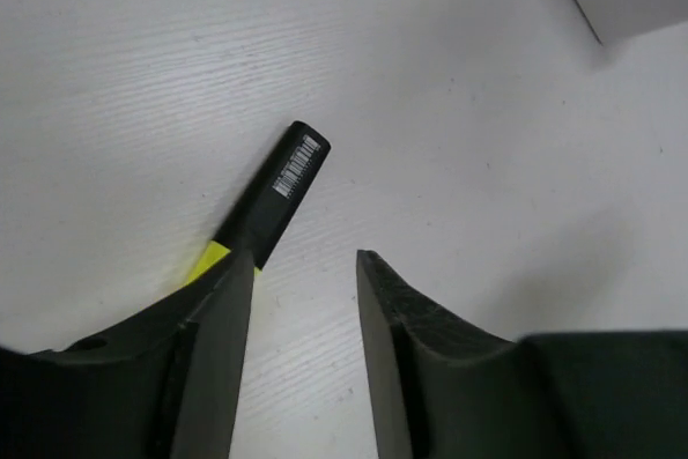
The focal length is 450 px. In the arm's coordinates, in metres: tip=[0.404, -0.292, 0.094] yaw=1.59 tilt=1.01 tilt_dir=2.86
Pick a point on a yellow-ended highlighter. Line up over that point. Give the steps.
Yellow-ended highlighter: pixel (265, 208)
Going straight down, the gripper lands at: (240, 250)
Error right in the picture ≈ 0.008 m
Error up in the picture ≈ 0.020 m
Picture right, in the arm's axes = (cos(yaw), sin(yaw)) = (cos(1.59), sin(1.59)) = (-0.019, 1.000)
Picture up, in the arm's axes = (-sin(yaw), cos(yaw)) = (-1.000, -0.019)
Move = error right · picture right + error up · picture up = 0.008 · (-0.019, 1.000) + 0.020 · (-1.000, -0.019) = (-0.020, 0.008) m
Target = tip + move = (0.404, -0.292) + (-0.020, 0.008) = (0.384, -0.284) m
Distance to move = √((-0.020)² + 0.008²) = 0.022 m
Lined up to begin with (within 0.02 m)? 0.022 ≥ 0.02, so no
